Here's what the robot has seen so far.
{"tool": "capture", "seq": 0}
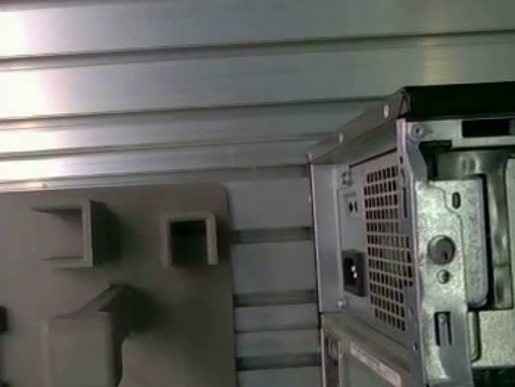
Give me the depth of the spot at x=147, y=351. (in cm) Estimated at 35.5 cm.
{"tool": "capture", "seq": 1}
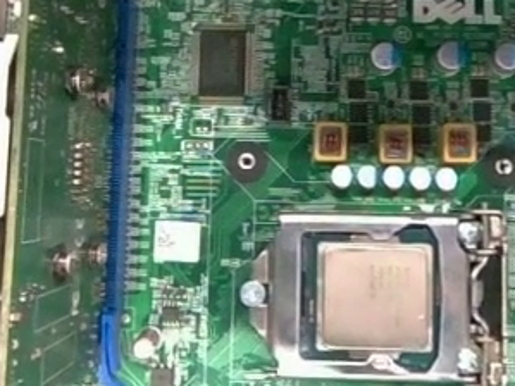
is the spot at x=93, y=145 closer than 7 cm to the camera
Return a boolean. False
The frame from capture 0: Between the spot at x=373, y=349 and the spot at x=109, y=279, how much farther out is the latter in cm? Depth difference is 8.7 cm.
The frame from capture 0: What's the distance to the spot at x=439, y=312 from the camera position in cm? The camera is 20.5 cm from the spot at x=439, y=312.
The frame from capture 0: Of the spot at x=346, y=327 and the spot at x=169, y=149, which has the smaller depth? The spot at x=346, y=327, I think.
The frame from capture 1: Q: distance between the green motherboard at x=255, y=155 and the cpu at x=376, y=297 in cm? They're about 5.3 cm apart.
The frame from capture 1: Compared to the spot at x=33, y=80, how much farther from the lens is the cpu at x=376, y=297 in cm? My estimate is 5.6 cm.
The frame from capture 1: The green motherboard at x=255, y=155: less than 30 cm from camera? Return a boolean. True
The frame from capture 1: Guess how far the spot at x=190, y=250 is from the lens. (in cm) Maybe 20.2 cm.
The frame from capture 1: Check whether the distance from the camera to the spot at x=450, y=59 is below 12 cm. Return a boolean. False
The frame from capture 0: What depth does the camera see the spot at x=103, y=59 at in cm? 36.9 cm.
